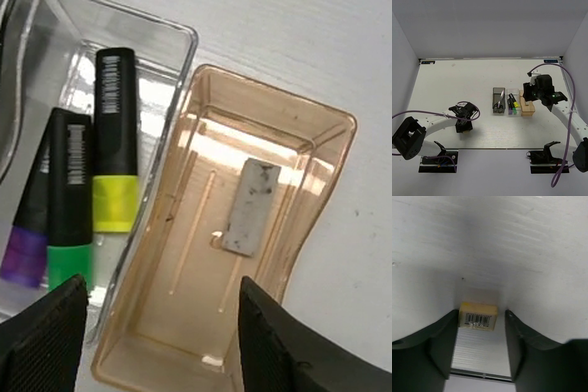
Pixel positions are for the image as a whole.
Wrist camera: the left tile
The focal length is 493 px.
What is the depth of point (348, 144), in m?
0.228
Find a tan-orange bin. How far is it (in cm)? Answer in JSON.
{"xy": [307, 150], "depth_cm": 29.1}
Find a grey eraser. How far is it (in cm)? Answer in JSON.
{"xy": [248, 207], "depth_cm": 28.4}
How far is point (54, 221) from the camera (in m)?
0.274
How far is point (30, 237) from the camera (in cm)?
28.1
